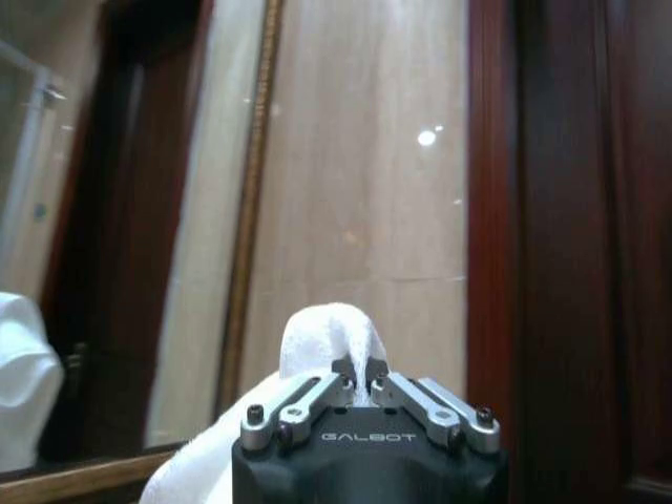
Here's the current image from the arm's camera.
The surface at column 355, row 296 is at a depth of 66.1 centimeters.
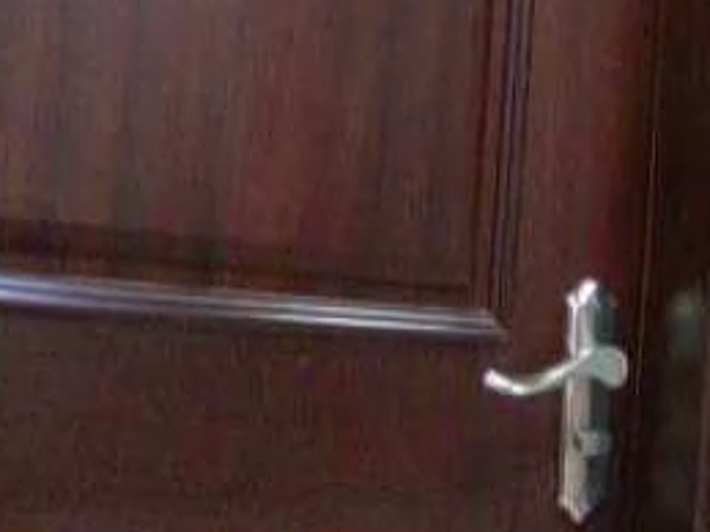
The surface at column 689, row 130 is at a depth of 64.4 centimeters.
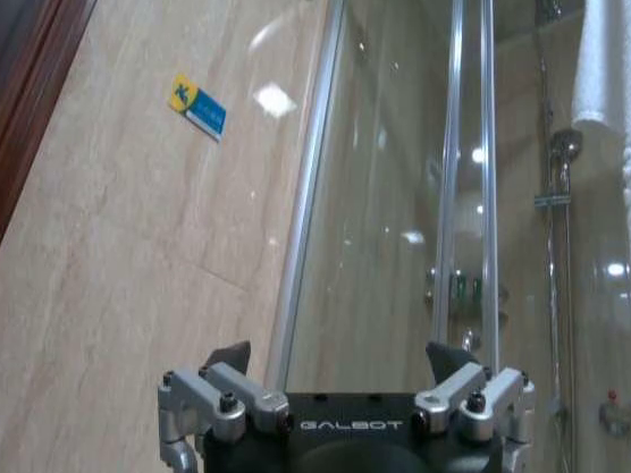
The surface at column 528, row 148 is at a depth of 138.6 centimeters.
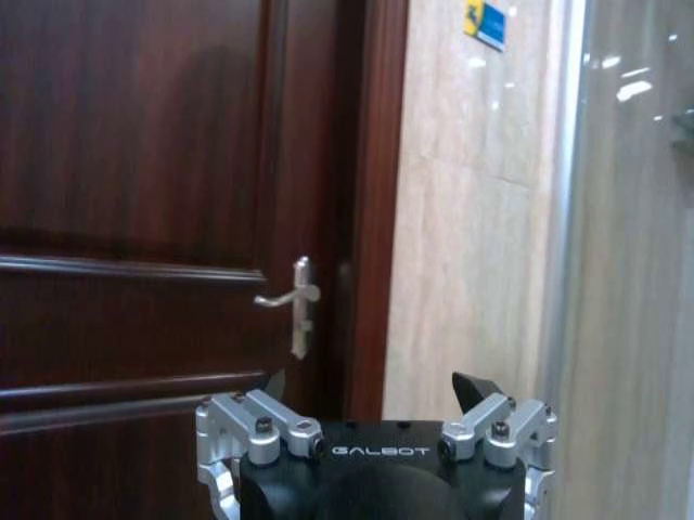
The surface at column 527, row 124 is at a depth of 81.1 centimeters.
